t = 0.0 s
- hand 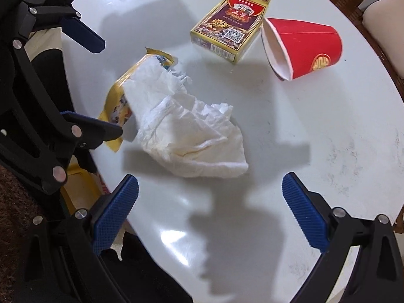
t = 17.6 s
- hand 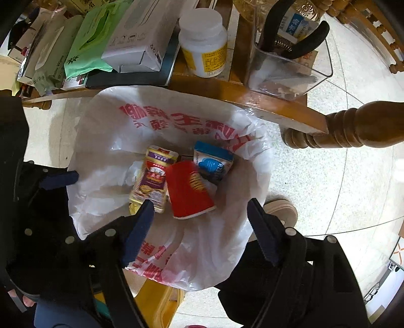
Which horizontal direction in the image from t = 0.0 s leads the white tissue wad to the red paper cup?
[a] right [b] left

a

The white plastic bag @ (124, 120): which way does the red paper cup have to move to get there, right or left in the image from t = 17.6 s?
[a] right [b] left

b

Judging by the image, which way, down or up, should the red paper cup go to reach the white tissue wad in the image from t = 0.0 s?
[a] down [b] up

a

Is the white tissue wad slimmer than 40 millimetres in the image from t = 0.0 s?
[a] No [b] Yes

a

